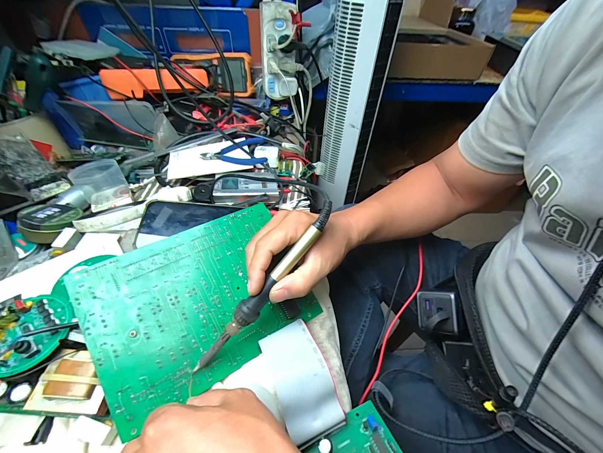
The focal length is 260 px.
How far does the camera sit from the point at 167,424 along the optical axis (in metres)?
0.154

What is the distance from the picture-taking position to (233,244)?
0.314 meters

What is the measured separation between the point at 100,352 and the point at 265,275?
16.3 centimetres

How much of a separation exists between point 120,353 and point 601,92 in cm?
44.4

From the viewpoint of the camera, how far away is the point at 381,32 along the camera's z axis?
1.798 feet

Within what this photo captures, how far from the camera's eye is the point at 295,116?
669 millimetres

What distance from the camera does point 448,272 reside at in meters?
0.430

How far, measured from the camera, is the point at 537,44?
9.32 inches

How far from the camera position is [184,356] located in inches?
10.05

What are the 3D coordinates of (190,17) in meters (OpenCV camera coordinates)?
(-0.220, -0.414, 0.514)

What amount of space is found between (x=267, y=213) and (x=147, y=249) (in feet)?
0.466

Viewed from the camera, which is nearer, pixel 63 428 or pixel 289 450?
pixel 289 450

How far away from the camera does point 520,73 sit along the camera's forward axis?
0.809ft

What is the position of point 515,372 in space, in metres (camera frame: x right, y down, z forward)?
(0.217, 0.148, 0.264)

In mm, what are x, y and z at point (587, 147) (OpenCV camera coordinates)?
(216, -60, 196)

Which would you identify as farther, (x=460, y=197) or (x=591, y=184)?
(x=460, y=197)

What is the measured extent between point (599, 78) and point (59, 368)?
0.491 metres

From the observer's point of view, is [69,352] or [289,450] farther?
[69,352]

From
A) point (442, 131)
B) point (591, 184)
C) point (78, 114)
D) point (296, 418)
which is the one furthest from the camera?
point (442, 131)

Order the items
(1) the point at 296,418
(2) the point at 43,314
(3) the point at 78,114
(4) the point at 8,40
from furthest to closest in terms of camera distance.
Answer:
1. (4) the point at 8,40
2. (3) the point at 78,114
3. (2) the point at 43,314
4. (1) the point at 296,418

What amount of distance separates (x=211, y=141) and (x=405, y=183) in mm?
357

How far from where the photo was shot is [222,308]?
0.929 ft

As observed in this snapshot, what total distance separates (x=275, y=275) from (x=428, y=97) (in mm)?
828
